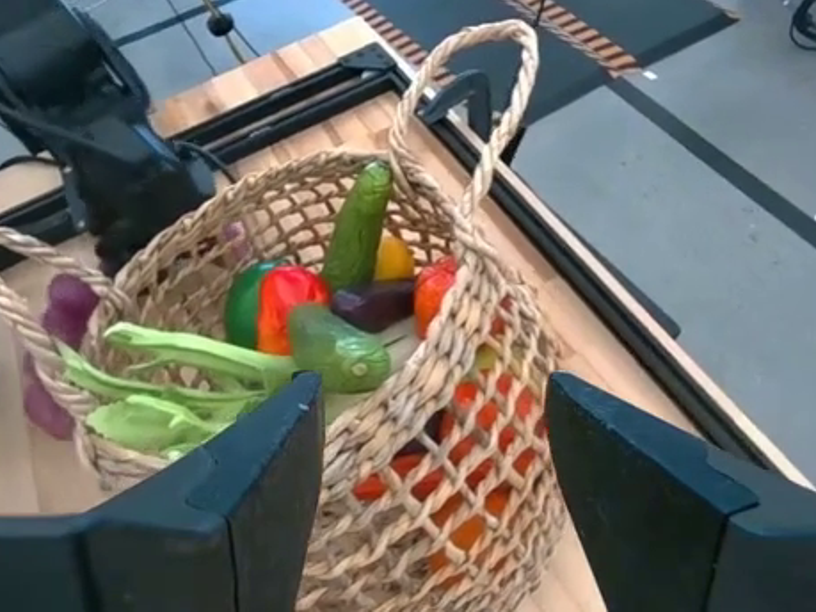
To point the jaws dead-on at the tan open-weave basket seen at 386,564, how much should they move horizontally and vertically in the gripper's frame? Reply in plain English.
It's 0.011 m left and 0.176 m down in the gripper's frame.

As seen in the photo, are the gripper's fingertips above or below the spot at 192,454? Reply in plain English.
In the photo, the gripper's fingertips are above the spot at 192,454.

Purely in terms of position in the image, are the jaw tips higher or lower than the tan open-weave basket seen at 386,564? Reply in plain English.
The jaw tips are higher in the image.

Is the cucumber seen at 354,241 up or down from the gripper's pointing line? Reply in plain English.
For pointing at the cucumber seen at 354,241, the required vertical shift in the gripper's own frame is down.

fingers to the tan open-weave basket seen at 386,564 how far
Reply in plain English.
approx 0.218 m

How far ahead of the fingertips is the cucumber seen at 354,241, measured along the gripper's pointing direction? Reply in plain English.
Something like 0.324 m.

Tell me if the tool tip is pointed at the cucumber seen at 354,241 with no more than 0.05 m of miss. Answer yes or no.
No.

